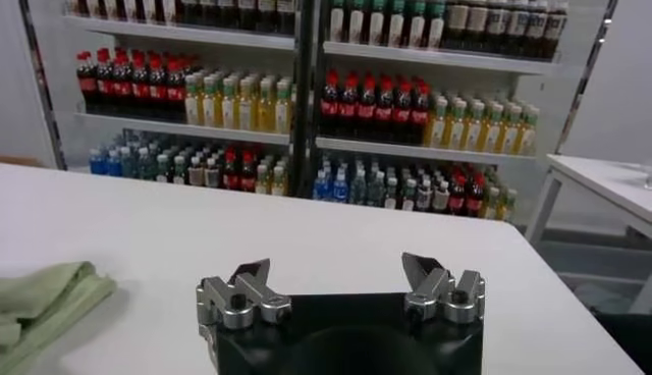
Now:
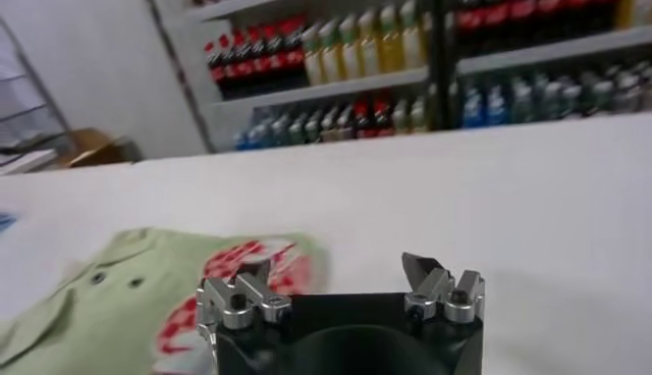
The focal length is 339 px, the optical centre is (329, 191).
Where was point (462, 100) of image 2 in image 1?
[316, 168]
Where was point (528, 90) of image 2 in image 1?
[363, 172]
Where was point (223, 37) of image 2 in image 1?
[103, 51]
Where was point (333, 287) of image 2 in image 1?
[129, 299]
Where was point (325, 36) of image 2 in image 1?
[209, 84]
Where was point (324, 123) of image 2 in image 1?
[193, 160]
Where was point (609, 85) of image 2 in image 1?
[416, 182]
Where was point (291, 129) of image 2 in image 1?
[159, 158]
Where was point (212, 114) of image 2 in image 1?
[70, 123]
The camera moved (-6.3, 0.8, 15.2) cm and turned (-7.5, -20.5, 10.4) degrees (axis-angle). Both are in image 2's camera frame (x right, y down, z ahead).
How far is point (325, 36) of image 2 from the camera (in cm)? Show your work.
Match in image 1: (209, 84)
Lens distortion: small
With the camera's turn undone = (209, 84) rotated by (7.5, 20.5, -10.4) degrees = (311, 55)
Disparity in y = 55 - 36 = 19 px
Pixels from centre = 55 - 191 = -136 px
Depth = (focal length × move down - pixels from centre × move ahead) / disparity = (339 × 0.8 - (-136) × 15.2) / 19 = (271.2 - (-2067.2)) / 19 = 2338.4 / 19 = 123.1 cm
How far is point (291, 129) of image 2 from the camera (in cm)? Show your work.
Match in image 1: (159, 158)
Lens distortion: small
With the camera's turn undone = (159, 158) rotated by (7.5, 20.5, -10.4) degrees = (284, 136)
Disparity in x = 284 - 291 = -7 px, too small to triangulate
Estimated depth ≈ 143.2 cm
